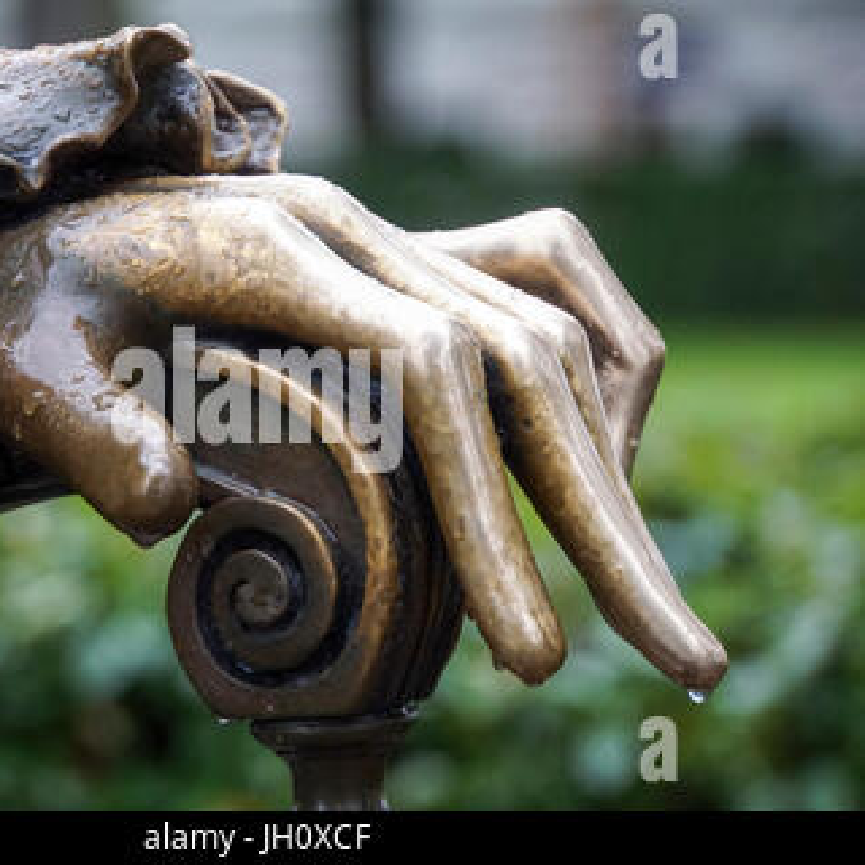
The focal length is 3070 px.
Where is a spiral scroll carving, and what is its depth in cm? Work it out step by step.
Pixel: (309, 574)
Edge pixels: (244, 352), (347, 714)
Apparent span = √((347 − 244)² + (714 − 352)²) = 376 px
Physical span ≈ 7.9 cm
Distance from the camera = focal length × physical span / apparent span = 3070 × 7.9 / 376 = 64.5 cm
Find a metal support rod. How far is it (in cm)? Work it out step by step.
Pixel: (336, 758)
Edge pixels: (252, 733), (387, 760)
Apparent span = √((387 − 252)² + (760 − 733)²) = 138 px
Physical span ≈ 3.0 cm
Distance from the camera = focal length × physical span / apparent span = 3070 × 3.0 / 138 = 66.7 cm
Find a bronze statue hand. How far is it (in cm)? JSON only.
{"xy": [355, 301], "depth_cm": 63.3}
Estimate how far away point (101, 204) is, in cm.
68.3
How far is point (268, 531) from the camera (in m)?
0.642
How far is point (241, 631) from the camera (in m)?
0.647
